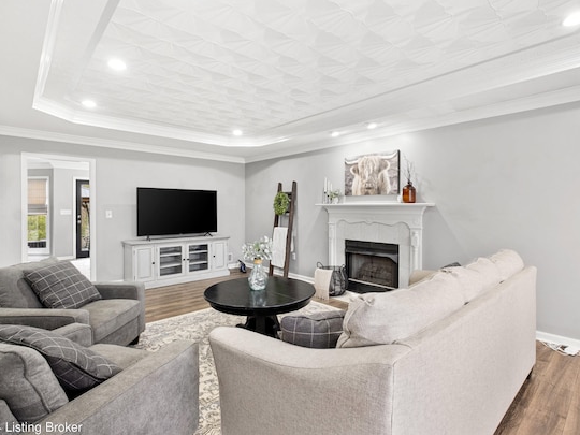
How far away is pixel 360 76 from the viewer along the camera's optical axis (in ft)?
9.81

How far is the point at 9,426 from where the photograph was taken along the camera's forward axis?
42.5 inches

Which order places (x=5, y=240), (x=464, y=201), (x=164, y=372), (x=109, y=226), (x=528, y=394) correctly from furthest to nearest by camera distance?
(x=109, y=226)
(x=5, y=240)
(x=464, y=201)
(x=528, y=394)
(x=164, y=372)

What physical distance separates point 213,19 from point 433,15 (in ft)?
4.63

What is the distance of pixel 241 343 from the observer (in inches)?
57.8

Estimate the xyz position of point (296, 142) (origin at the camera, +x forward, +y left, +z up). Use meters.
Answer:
(5.32, -0.12, 1.22)

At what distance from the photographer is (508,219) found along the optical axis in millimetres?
3298

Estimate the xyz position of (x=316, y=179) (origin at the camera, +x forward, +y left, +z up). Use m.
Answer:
(5.47, -0.45, 0.63)

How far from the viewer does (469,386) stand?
4.65ft

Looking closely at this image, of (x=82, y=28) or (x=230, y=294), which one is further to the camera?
(x=230, y=294)

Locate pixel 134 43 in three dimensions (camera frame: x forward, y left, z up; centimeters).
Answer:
(249, 114, 128)

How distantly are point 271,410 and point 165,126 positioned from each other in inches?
177

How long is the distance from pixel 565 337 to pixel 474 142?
2.13 metres

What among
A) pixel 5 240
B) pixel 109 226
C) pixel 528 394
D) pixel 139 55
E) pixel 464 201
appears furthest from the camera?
pixel 109 226

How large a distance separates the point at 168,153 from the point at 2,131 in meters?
2.15

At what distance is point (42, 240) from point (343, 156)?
25.6 ft

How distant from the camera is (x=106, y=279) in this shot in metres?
5.36

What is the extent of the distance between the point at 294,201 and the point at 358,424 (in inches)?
193

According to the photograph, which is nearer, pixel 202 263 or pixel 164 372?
pixel 164 372

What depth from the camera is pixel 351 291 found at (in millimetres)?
4892

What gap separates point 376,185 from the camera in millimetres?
4516

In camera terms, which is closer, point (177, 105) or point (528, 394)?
point (528, 394)

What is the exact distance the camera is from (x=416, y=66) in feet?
9.01
